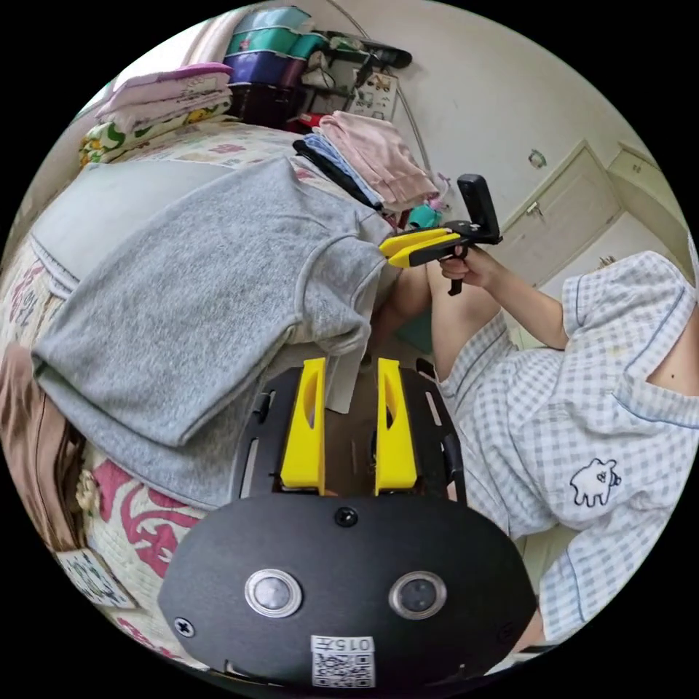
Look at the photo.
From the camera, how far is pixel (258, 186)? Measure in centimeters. 31.3
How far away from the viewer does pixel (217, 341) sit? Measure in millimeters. 200
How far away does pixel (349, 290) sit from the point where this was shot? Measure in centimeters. 30.0
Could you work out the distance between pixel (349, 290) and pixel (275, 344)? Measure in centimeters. 14.7
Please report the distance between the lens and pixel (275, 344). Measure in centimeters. 21.1
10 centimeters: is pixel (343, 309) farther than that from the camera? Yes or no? Yes
